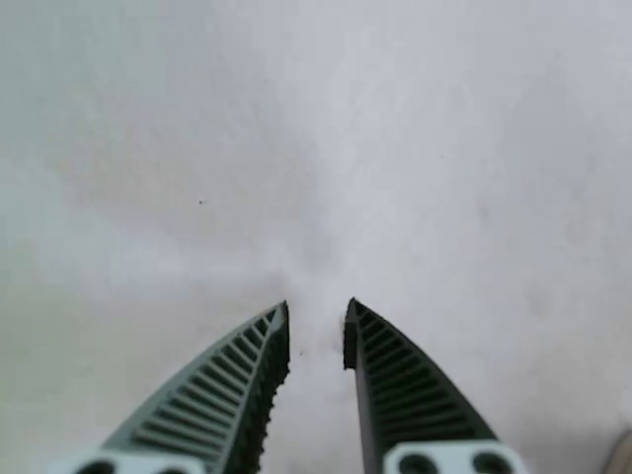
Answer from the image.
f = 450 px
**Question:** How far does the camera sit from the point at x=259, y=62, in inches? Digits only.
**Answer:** 5.5

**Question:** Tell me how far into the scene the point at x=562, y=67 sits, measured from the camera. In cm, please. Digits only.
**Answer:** 14.6

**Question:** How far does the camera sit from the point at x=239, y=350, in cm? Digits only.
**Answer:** 10.6

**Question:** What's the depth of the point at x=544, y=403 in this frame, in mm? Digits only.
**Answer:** 180

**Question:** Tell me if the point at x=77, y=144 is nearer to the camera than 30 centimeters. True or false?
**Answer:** true

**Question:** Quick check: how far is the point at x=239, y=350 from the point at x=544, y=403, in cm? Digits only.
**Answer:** 13.9

